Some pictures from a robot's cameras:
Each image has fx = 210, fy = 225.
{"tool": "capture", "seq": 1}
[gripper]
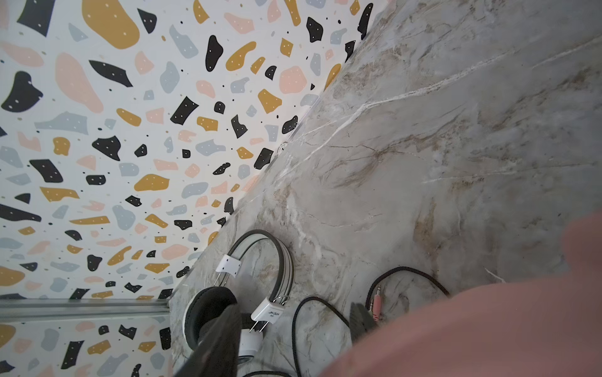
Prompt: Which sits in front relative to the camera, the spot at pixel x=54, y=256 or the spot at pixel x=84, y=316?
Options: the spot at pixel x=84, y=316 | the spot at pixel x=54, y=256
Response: the spot at pixel x=54, y=256

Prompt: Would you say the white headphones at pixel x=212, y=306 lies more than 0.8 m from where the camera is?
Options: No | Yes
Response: No

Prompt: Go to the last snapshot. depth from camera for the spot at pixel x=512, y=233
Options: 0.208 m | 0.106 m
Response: 0.208 m

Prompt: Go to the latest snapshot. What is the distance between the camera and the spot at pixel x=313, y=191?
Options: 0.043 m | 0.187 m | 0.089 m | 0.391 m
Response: 0.391 m

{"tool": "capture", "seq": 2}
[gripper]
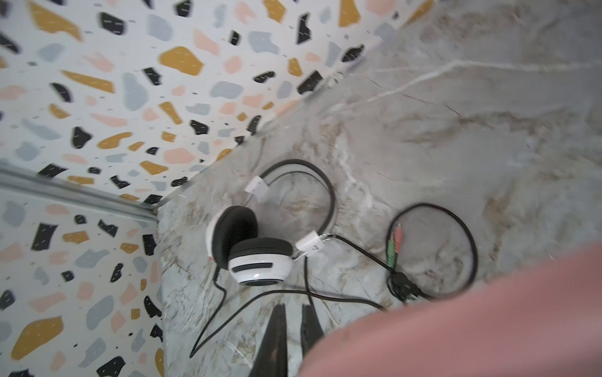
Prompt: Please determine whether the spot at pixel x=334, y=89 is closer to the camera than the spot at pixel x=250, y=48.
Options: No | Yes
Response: No

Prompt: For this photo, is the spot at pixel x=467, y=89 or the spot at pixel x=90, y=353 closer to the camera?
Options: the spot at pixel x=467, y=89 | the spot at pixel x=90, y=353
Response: the spot at pixel x=467, y=89

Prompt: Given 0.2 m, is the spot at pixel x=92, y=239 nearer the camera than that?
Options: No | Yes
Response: No

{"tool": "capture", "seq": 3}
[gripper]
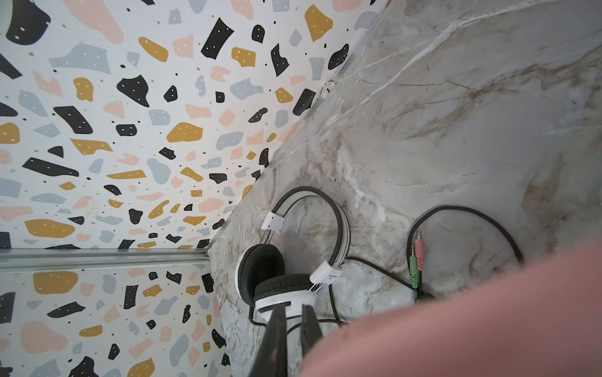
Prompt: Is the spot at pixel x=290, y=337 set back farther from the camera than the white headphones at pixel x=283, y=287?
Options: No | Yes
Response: No

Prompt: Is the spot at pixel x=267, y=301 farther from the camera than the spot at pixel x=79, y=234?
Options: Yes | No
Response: No

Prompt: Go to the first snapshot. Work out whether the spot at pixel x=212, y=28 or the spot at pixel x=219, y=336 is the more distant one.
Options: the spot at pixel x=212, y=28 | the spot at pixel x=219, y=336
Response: the spot at pixel x=212, y=28

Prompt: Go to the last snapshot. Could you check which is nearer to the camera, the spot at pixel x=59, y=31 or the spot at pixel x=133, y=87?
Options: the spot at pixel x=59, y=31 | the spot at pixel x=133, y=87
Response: the spot at pixel x=59, y=31

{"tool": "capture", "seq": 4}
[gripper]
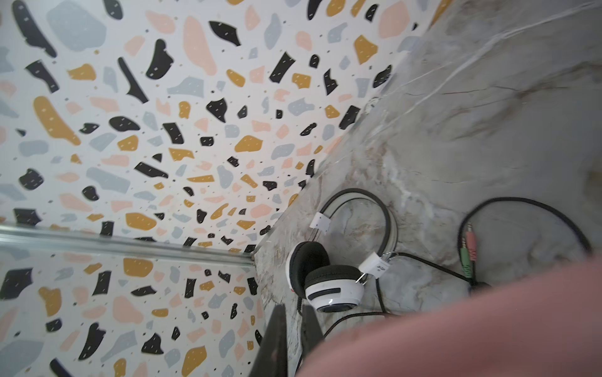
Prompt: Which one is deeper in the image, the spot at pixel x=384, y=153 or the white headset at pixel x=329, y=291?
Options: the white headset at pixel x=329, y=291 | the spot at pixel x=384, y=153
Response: the spot at pixel x=384, y=153

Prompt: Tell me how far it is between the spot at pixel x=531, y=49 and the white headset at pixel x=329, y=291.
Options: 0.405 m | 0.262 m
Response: 0.405 m

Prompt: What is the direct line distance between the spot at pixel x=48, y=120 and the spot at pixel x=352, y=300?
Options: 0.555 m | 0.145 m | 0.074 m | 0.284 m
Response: 0.555 m

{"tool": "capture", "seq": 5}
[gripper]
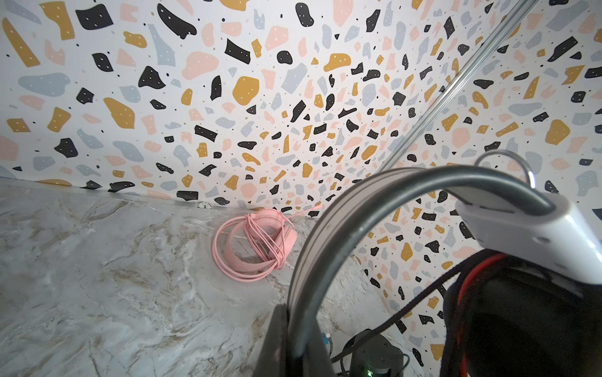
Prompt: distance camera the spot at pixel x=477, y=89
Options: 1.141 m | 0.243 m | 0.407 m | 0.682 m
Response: 0.682 m

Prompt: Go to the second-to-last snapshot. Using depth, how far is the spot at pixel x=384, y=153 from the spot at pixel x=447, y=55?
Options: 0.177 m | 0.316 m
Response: 0.177 m

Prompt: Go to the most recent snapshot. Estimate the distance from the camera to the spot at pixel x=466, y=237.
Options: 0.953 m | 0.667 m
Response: 0.667 m

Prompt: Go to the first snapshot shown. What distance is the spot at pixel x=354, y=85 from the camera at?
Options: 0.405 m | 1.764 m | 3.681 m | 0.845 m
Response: 0.405 m

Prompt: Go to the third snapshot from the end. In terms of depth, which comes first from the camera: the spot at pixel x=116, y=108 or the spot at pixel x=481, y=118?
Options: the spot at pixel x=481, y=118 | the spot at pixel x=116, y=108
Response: the spot at pixel x=481, y=118

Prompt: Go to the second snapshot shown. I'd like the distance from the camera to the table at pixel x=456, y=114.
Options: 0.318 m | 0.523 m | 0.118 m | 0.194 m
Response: 0.318 m

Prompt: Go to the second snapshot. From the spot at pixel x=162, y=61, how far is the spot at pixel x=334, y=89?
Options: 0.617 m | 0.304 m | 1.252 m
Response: 0.304 m

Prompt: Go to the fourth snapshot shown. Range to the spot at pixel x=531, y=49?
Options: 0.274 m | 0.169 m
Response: 0.274 m

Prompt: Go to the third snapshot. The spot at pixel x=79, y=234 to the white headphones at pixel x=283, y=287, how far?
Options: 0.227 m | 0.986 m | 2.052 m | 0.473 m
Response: 0.473 m

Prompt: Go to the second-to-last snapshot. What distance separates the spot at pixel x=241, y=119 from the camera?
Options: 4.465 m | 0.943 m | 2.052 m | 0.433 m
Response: 0.433 m

